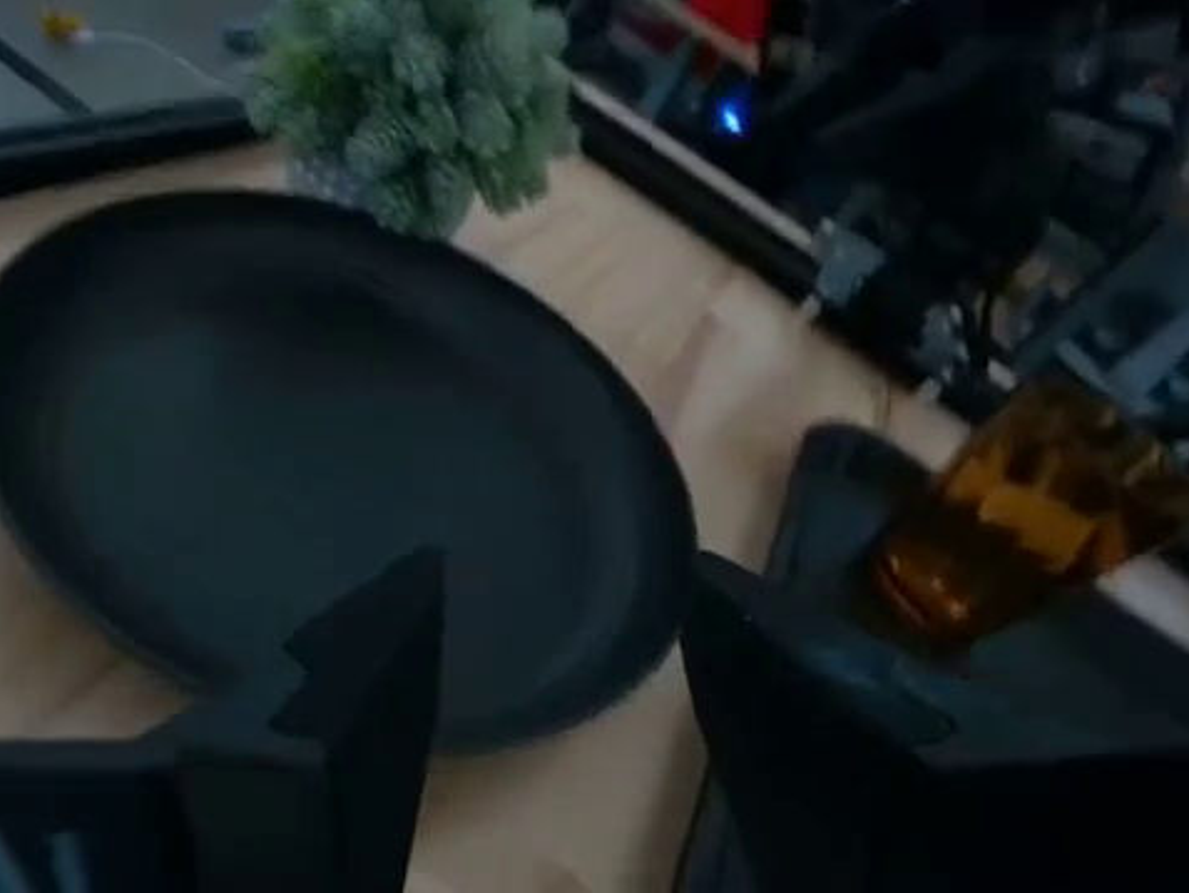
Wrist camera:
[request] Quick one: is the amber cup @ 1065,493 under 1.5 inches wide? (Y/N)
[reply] N
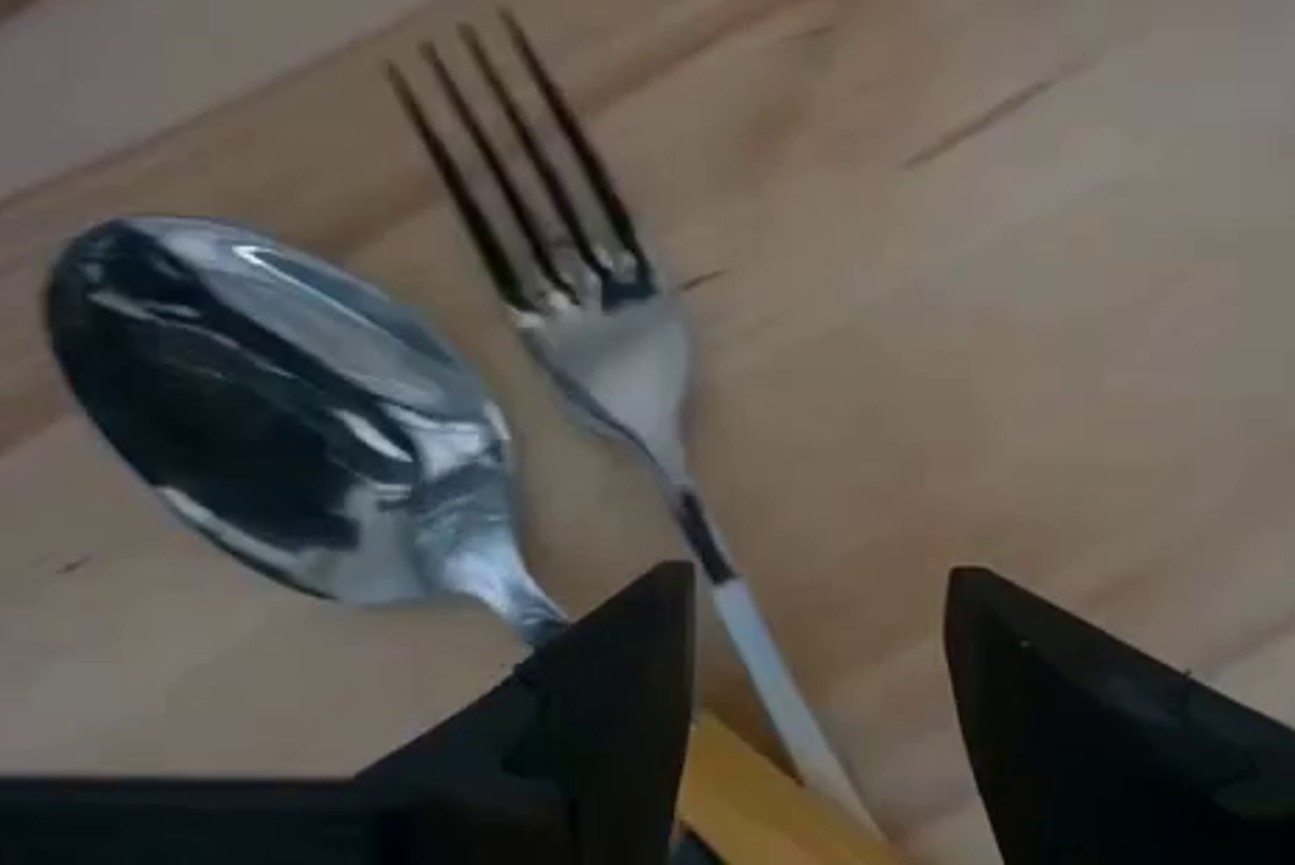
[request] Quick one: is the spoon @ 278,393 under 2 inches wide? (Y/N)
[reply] Y
